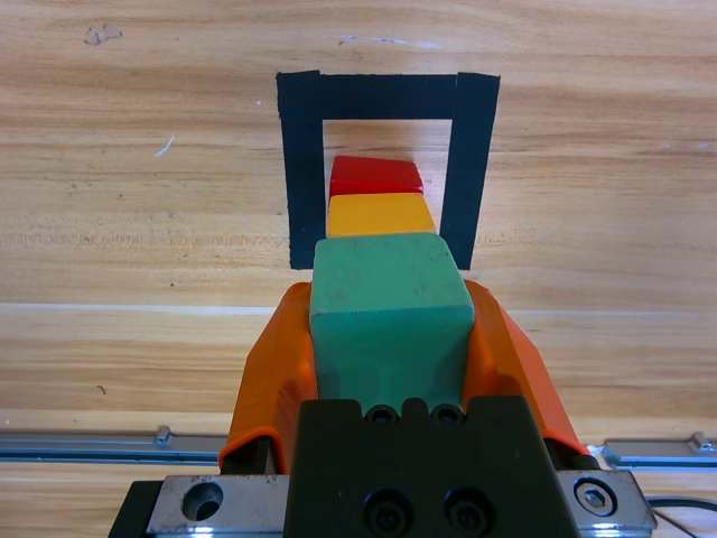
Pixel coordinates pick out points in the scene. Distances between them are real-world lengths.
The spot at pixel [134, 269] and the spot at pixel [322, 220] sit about 11.4 centimetres from each other.
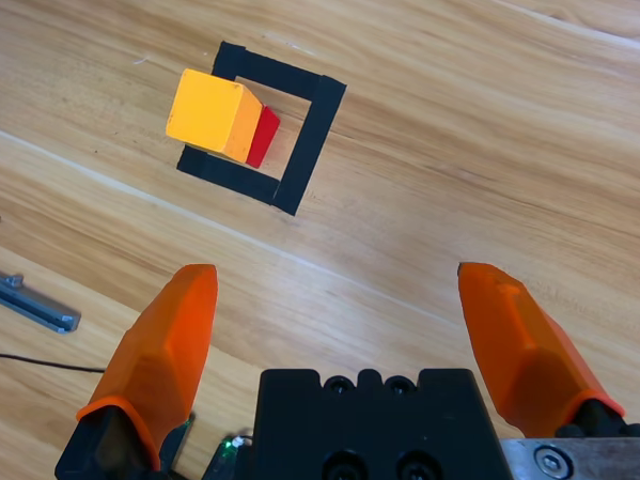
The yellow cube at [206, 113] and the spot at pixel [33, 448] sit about 33.2 centimetres from each other.
